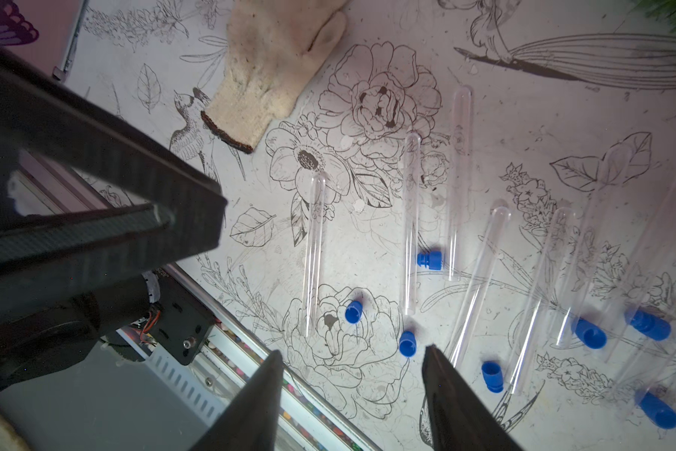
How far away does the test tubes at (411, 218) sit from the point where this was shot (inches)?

9.0 inches

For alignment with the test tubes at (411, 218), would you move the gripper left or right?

right

